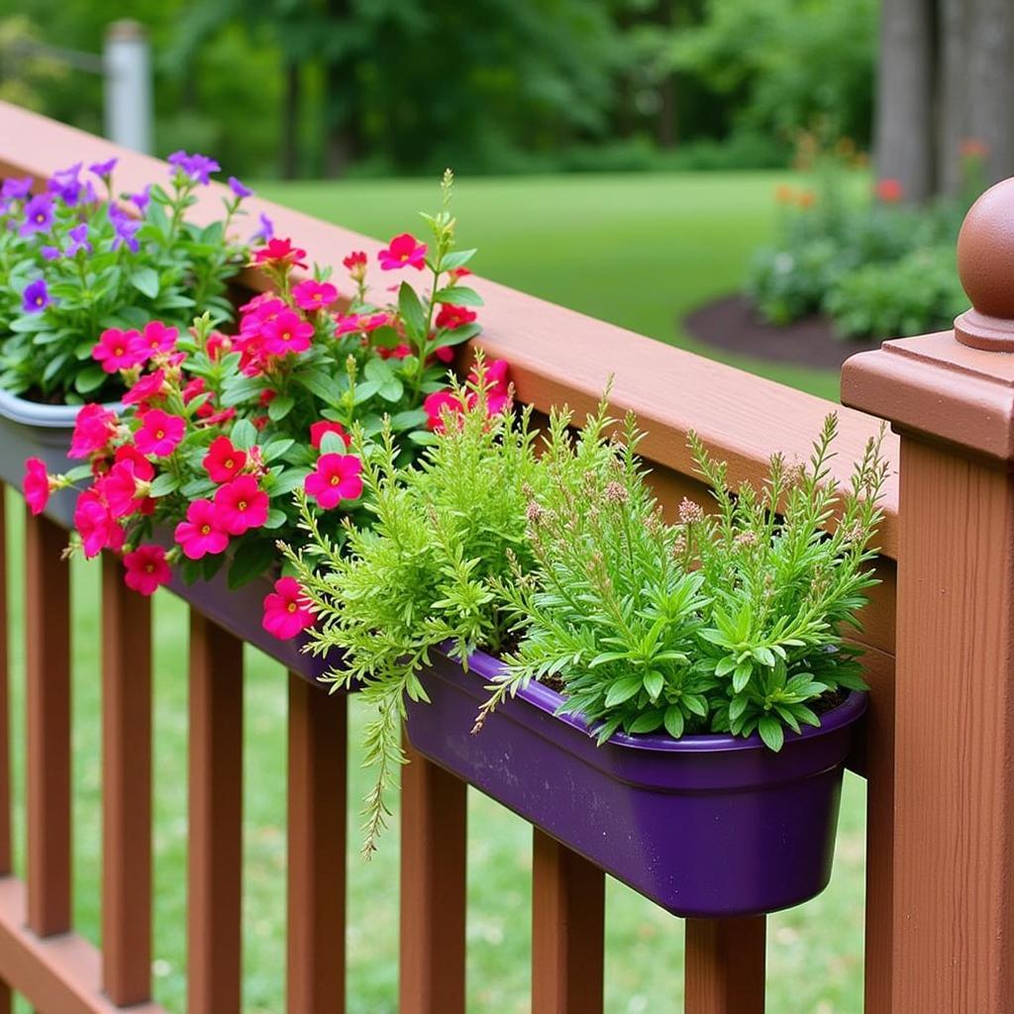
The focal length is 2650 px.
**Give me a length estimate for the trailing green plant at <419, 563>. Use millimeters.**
Approximately 413 millimeters.

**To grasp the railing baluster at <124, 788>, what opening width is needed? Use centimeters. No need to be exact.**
Approximately 4 centimeters.

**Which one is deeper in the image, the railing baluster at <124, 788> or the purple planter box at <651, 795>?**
The railing baluster.

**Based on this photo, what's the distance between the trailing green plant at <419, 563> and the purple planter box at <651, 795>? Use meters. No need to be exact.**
Approximately 0.27 meters.

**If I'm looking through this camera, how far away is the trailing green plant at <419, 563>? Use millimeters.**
Approximately 2166 millimeters.

